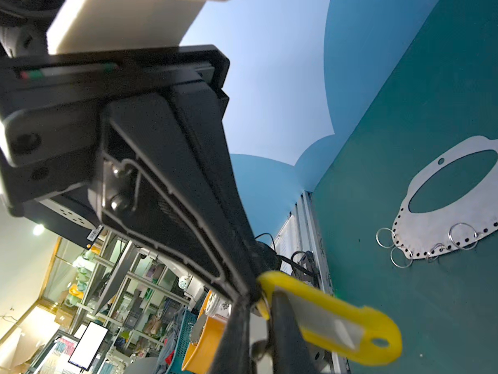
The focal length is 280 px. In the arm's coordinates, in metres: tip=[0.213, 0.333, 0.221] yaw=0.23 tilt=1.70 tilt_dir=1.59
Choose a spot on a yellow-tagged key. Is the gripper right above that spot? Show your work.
Yellow-tagged key: pixel (358, 332)
Spot straight below the gripper: (254, 305)
Error right in the image ≈ 0.019 m
Error up in the image ≈ -0.015 m
Image right, in the arm's axes = (cos(yaw), sin(yaw)) = (cos(0.23), sin(0.23)) = (0.974, 0.228)
Image up, in the arm's axes = (-sin(yaw), cos(yaw)) = (-0.228, 0.974)
Move = error right · image right + error up · image up = 0.019 · (0.974, 0.228) + (-0.015) · (-0.228, 0.974) = (0.022, -0.010) m
Target = tip + move = (0.213, 0.333) + (0.022, -0.010) = (0.235, 0.323) m
Length of the move = √(0.022² + (-0.010)²) = 0.024 m
Lined up (within 0.02 m)? 0.024 ≥ 0.02, so no
